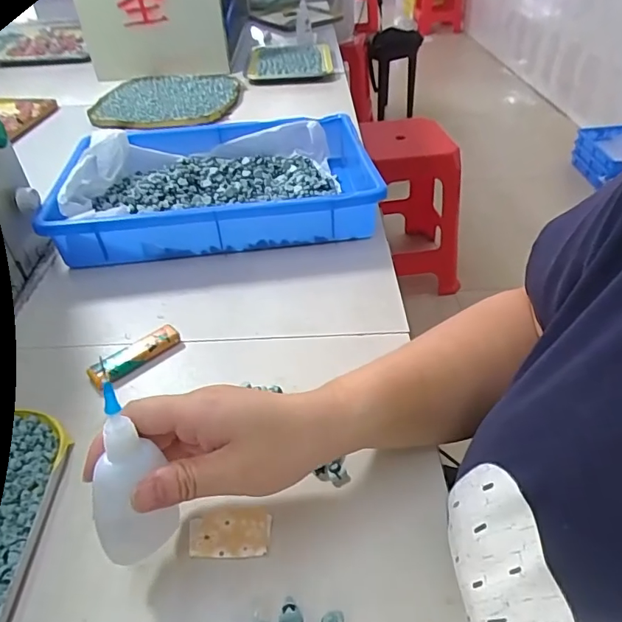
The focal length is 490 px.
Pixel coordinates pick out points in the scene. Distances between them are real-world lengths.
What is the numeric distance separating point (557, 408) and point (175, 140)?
2.050 ft

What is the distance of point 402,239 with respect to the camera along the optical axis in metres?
2.04

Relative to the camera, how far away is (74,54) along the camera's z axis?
1.28 m

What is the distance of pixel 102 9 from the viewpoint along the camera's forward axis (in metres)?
1.01

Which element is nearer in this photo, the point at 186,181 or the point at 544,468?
the point at 544,468

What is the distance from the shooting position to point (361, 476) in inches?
12.87

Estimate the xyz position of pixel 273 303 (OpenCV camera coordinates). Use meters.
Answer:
(-0.036, -0.007, 0.466)

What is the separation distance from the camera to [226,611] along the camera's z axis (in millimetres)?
272

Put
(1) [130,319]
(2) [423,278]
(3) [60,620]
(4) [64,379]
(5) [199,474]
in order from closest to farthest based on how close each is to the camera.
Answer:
(5) [199,474] < (3) [60,620] < (4) [64,379] < (1) [130,319] < (2) [423,278]

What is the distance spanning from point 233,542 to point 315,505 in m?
0.06

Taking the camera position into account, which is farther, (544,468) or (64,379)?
(64,379)

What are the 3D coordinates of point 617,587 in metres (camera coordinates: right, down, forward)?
(0.106, 0.096, 0.169)

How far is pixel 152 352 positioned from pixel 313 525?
205mm

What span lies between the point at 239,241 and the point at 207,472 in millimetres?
326

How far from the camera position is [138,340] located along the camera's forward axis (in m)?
0.44

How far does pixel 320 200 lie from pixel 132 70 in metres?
0.89

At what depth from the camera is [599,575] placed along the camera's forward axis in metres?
0.17

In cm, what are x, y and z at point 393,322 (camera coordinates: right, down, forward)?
(7.6, 1.0, 44.6)

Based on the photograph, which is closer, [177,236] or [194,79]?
[177,236]

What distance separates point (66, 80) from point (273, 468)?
135.2 centimetres

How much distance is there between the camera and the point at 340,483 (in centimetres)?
32.7

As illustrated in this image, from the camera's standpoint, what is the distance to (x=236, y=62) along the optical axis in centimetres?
213.5

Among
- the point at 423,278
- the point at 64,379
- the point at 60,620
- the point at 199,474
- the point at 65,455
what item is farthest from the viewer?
the point at 423,278
